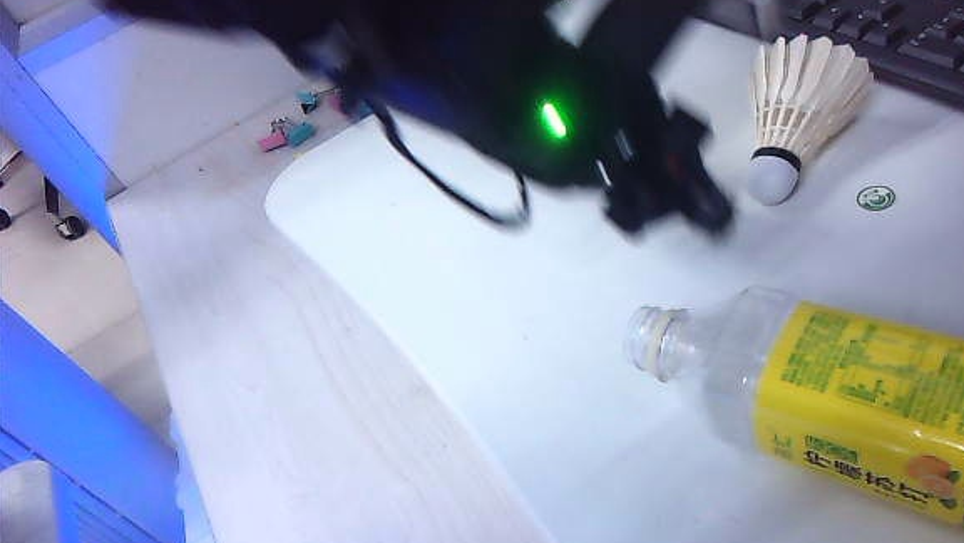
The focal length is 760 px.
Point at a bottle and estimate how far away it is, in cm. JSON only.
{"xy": [919, 418], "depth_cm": 25.3}
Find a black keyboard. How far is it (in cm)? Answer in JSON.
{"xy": [956, 17], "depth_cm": 43.4}
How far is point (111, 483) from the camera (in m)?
1.073
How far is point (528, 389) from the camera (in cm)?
38.3
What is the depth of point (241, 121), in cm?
76.3
